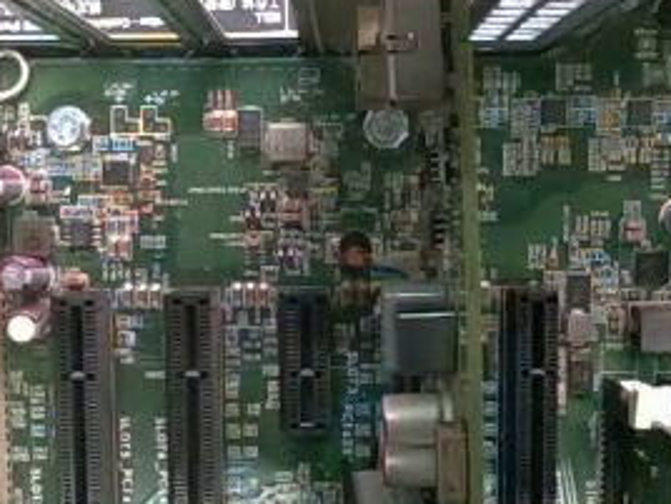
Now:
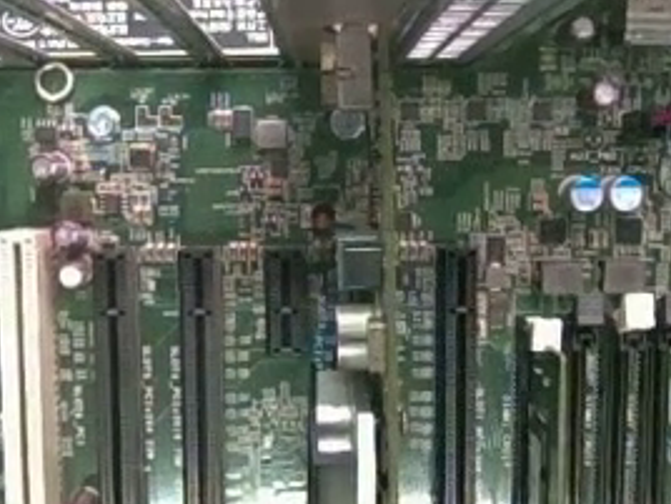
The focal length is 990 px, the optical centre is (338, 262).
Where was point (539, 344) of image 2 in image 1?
[644, 420]
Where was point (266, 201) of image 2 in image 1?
[280, 230]
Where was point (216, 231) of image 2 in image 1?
[215, 269]
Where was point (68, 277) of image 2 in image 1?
[19, 329]
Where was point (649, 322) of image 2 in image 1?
out of view
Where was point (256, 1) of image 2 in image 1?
out of view
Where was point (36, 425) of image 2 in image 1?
out of view
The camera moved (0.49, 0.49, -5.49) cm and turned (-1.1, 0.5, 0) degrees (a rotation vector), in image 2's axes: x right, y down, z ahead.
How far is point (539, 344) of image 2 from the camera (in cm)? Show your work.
In image 1: (644, 420)
Lens distortion: small
With the camera's turn undone = (644, 420) rotated by (1.1, -0.5, 0) degrees = (634, 400)
Shift in x = 634 - 539 = 95 px
Pixels from centre = 634 - 338 = 296 px
Depth = (focal length * move right - pixels from centre * move ahead) / shift = (990 * 0.49 - 296 * (-5.49)) / 95 = (485.1 - (-1625.04)) / 95 = 2110.14 / 95 = 22.2 cm
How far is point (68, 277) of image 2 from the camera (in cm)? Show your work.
In image 1: (19, 329)
Lens distortion: small
With the camera's turn undone = (19, 329) rotated by (1.1, -0.5, 0) degrees = (10, 310)
Shift in x = 10 - 68 = -58 px
Pixels from centre = 10 - 338 = -328 px
Depth = (focal length * move right - pixels from centre * move ahead) / shift = (990 * 0.49 - (-328) * (-5.49)) / (-58) = (485.1 - 1800.72) / (-58) = -1315.62 / (-58) = 22.7 cm
